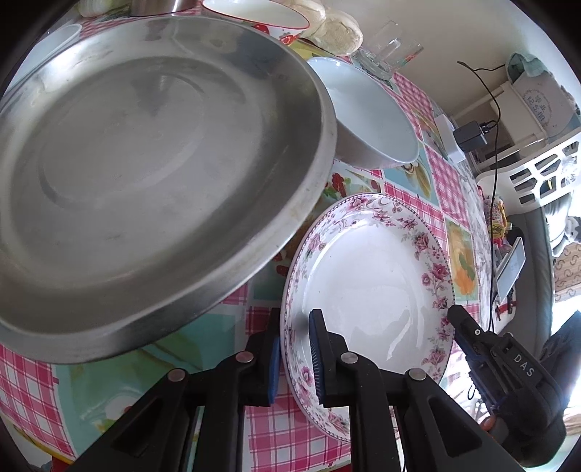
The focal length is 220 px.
1. The point at 416,313 or the point at 141,229, farther from camera?
Options: the point at 416,313 | the point at 141,229
the point at 416,313
2. Depth-wise, the point at 155,186 or the point at 275,156: which comes first?
Options: the point at 275,156 | the point at 155,186
the point at 155,186
3. What's the camera depth reading for the point at 321,175?
Options: 14.0 centimeters | 8.1 centimeters
8.1 centimeters
4. In the actual world, the point at 416,313 is how far from the point at 321,175?
Options: 4.2 centimeters | 15.9 centimeters | 30.9 centimeters | 8.2 centimeters
15.9 centimeters
5. I'd like the distance from the camera to the point at 320,376.
Options: 13.5 centimeters | 7.6 centimeters | 4.3 centimeters
7.6 centimeters
6. What's the depth of the point at 126,253 in this frame?
Options: 7.5 centimeters | 3.6 centimeters | 15.4 centimeters | 1.8 centimeters
7.5 centimeters
